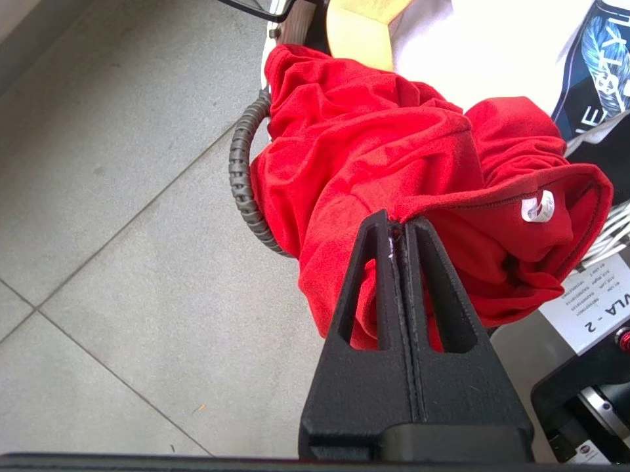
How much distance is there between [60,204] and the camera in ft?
2.230

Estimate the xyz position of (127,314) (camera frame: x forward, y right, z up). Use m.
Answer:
(0.732, -0.306, -0.130)

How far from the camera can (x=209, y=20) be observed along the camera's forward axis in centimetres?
59.6

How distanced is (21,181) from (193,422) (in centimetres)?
48.3

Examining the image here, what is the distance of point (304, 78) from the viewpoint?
292 mm

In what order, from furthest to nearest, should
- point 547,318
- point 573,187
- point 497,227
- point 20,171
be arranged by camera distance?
point 20,171 → point 547,318 → point 573,187 → point 497,227

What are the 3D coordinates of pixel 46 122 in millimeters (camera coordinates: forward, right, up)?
(644, -379, 160)

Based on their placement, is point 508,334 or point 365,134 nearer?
point 365,134

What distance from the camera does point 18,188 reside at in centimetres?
67.4

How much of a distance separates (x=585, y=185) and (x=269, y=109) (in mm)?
208

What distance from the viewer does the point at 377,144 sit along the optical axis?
22.8cm

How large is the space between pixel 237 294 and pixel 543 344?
0.461 meters

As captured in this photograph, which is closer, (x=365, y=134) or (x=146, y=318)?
(x=365, y=134)

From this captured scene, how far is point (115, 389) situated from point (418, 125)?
75.7 cm

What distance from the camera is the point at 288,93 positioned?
11.60 inches

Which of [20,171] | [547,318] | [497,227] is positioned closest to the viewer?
[497,227]

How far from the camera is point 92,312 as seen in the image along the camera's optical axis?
733 mm

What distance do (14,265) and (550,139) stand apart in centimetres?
77.2

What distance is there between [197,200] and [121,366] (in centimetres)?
33.0

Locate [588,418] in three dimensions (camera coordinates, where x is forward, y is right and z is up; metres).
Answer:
(0.522, 0.357, -0.239)

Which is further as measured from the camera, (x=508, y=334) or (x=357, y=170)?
(x=508, y=334)

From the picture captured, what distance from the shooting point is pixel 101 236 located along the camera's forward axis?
0.693m

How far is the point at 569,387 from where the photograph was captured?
0.463m
